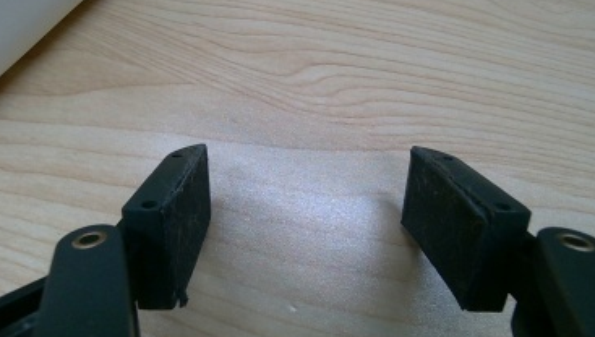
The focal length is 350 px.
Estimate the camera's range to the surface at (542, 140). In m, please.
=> 0.131 m
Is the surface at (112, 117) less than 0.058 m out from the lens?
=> No
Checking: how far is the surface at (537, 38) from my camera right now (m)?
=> 0.155 m
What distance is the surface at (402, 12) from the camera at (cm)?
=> 15.7 cm
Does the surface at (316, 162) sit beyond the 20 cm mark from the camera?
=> No
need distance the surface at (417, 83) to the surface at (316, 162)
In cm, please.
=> 5.5 cm
